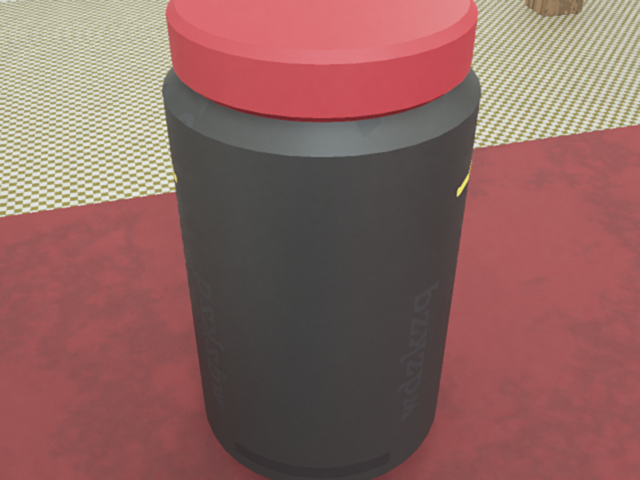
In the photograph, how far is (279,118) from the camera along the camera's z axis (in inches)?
5.71

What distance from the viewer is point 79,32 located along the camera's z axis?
116.48 inches

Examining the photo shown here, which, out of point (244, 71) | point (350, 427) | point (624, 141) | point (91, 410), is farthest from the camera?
point (624, 141)

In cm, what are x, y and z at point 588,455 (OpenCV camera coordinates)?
(8.2, 6.6, 22.4)

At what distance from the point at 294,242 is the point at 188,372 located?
113 mm

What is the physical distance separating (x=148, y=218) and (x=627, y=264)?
8.13 inches

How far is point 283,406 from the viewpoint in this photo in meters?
0.189

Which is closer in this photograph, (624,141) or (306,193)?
(306,193)

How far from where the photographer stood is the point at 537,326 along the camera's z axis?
0.888 ft

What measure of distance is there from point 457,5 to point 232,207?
0.065m

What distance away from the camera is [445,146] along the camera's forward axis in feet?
0.507

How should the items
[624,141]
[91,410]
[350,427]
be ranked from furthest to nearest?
[624,141], [91,410], [350,427]

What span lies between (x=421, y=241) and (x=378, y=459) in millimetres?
74

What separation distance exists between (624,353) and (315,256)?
0.503 ft

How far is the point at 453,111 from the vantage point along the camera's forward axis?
0.155 metres

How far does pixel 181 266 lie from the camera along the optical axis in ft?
0.982

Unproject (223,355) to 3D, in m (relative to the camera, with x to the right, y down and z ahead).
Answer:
(-0.025, 0.030, 0.190)

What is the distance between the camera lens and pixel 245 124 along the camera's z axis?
148 millimetres

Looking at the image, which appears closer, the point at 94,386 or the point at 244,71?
the point at 244,71

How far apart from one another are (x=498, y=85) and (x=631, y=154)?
89.70 inches

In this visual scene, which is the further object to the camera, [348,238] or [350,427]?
[350,427]

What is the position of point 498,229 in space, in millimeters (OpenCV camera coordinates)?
(79, -5, 321)

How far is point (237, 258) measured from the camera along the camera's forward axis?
165mm
